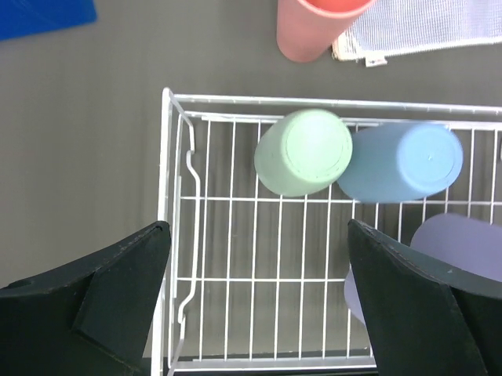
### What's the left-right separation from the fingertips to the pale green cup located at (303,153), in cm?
Right: 3.3 cm

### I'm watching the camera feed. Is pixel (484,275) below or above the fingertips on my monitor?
Below

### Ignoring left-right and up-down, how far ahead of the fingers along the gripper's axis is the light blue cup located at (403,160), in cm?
~7.7 cm

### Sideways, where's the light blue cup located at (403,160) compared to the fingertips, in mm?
Right: 106 mm

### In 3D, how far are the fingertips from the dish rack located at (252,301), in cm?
~24.1 cm

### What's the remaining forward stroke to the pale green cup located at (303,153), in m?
~0.076 m

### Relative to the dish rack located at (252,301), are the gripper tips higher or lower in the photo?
Higher

